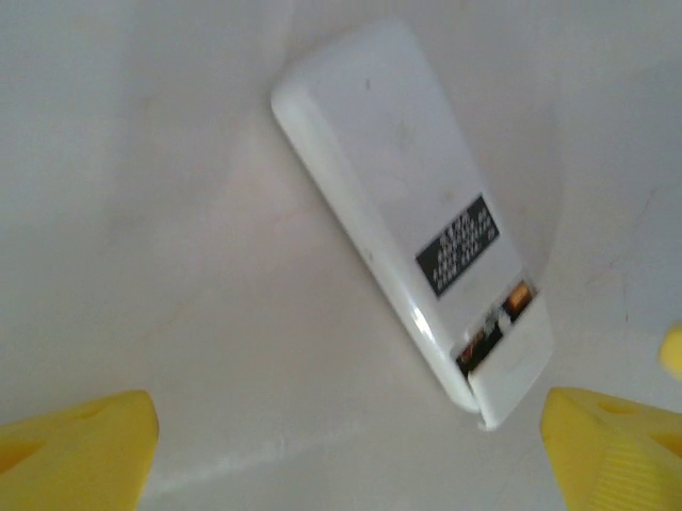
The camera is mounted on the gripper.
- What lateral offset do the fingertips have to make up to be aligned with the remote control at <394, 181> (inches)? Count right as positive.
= +0.5
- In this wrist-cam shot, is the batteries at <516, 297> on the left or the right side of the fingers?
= right
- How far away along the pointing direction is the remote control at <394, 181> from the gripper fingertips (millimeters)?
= 53
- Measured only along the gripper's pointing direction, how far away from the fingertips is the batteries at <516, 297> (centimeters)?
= 6.5
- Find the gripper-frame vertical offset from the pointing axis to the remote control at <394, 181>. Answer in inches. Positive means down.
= -1.5
